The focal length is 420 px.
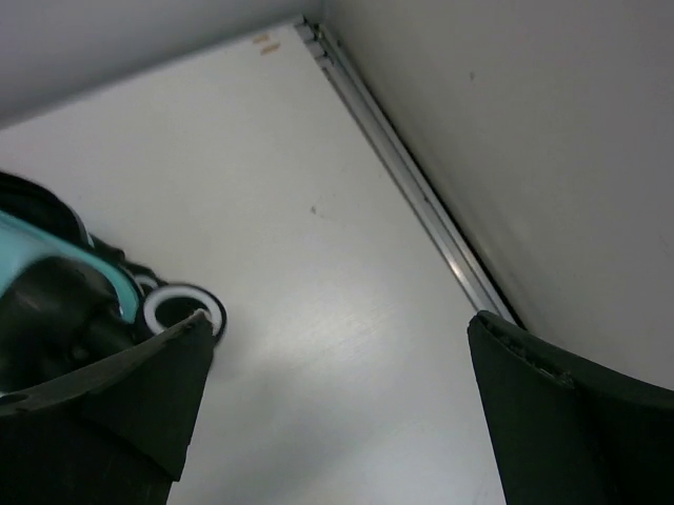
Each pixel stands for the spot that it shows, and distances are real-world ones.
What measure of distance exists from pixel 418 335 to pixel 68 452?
0.422 metres

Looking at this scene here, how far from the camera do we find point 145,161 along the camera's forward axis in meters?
0.485

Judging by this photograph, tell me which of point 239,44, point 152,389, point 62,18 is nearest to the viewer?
point 152,389

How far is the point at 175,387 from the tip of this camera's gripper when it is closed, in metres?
0.058

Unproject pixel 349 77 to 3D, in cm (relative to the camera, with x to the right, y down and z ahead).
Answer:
(1.0, -24.3, 56.2)

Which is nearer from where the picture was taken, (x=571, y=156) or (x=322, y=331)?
(x=571, y=156)

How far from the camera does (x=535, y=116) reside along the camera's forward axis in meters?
0.358

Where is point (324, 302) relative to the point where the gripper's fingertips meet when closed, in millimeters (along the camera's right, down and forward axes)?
(-17, 30, 316)

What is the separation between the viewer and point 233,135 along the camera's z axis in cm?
50.9

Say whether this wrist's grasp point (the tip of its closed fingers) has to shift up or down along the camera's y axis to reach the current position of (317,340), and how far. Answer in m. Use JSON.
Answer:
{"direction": "down", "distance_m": 0.069}

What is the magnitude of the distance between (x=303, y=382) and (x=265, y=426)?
0.057 m

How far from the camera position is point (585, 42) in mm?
288

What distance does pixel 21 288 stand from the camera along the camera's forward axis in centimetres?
22.4

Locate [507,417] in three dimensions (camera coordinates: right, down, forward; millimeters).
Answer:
(45, 45, 113)

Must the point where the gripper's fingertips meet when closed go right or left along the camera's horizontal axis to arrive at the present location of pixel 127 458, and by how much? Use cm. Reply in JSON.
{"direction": "left", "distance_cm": 4.5}

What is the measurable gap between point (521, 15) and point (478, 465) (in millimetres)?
428

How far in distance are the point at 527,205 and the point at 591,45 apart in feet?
0.557

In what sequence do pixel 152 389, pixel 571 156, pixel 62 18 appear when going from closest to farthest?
pixel 152 389
pixel 571 156
pixel 62 18

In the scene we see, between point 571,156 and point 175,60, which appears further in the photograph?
point 175,60

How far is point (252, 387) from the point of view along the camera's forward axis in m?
0.429

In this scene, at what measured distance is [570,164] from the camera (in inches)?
13.79

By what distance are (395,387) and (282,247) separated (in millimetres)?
199

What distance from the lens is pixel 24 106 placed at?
1.632ft

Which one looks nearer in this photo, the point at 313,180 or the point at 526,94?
the point at 526,94

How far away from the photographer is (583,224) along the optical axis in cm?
36.9

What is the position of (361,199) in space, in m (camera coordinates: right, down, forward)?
(0.024, -0.068, 0.507)

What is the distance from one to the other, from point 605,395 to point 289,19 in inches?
25.09
